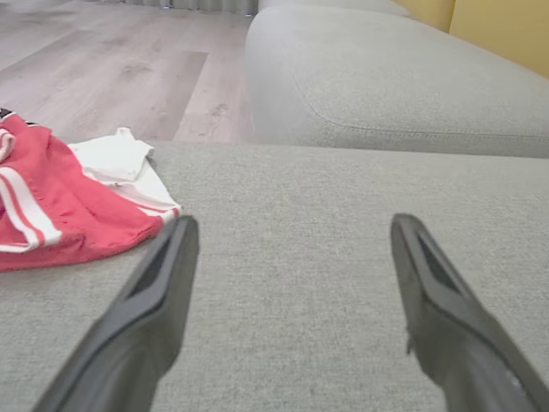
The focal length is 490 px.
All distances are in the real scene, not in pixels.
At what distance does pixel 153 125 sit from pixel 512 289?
53.36 inches

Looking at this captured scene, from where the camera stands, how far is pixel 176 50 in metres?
2.356

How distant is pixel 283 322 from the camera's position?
23.6cm

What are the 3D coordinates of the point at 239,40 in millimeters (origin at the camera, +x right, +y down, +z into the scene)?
(-195, -940, 2718)

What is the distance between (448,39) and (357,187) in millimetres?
988

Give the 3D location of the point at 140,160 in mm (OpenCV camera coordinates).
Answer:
(-97, -33, 354)

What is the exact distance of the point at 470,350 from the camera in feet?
0.235

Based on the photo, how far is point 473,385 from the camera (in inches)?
2.69

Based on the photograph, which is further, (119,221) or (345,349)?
(119,221)

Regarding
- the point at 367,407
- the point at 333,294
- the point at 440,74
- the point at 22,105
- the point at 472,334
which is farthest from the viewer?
the point at 22,105

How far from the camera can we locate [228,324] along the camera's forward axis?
23.3 cm

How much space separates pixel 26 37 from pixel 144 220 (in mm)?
2471

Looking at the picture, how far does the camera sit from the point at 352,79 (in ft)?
2.493

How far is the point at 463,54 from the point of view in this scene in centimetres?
97.9

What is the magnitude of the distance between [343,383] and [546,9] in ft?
3.893

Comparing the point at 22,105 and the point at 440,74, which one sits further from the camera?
the point at 22,105

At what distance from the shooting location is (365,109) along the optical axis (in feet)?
2.202

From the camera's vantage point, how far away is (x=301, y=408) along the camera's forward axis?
19.8cm

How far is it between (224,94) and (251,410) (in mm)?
1711

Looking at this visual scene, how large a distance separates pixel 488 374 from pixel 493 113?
711 mm

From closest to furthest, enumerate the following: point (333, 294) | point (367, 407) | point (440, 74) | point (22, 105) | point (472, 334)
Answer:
point (472, 334), point (367, 407), point (333, 294), point (440, 74), point (22, 105)

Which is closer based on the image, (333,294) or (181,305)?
(181,305)

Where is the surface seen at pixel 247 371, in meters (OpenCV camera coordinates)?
(-0.011, 0.072, 0.211)
